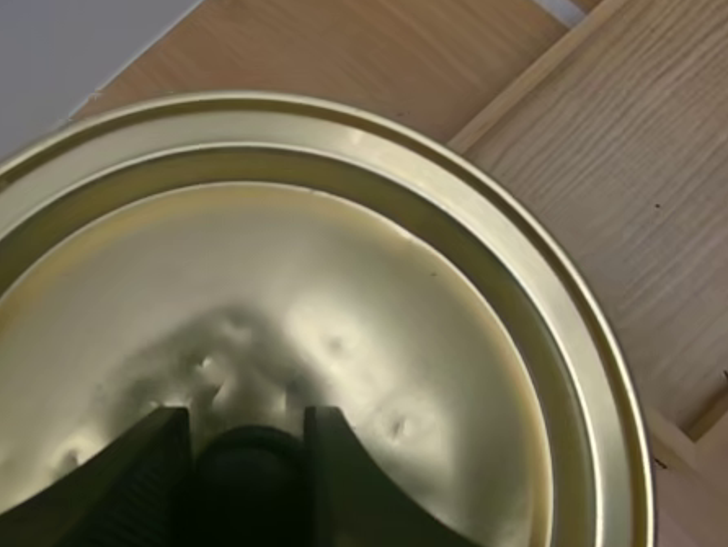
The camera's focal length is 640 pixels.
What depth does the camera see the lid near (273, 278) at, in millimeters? It's about 145mm away.
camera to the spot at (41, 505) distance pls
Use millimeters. Close to 84mm.
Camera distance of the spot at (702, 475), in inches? 11.9in, roughly.
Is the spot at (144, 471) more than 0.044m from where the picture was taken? Yep
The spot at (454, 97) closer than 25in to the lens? Yep
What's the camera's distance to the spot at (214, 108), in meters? The depth is 0.137m.
